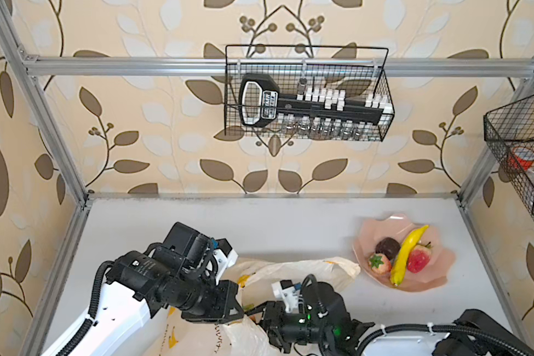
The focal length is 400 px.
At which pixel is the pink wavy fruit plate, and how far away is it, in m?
(368, 233), 1.094 m
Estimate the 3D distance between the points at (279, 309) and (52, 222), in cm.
67.8
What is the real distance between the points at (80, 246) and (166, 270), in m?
0.691
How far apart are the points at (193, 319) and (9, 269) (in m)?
0.522
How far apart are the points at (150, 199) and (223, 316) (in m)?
0.690
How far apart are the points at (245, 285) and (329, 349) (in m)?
0.186
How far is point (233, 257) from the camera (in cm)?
72.6
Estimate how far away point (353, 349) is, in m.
0.669
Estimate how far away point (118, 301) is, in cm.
49.6
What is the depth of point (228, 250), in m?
0.718
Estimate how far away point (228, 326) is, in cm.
69.3
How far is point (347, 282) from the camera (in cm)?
86.3
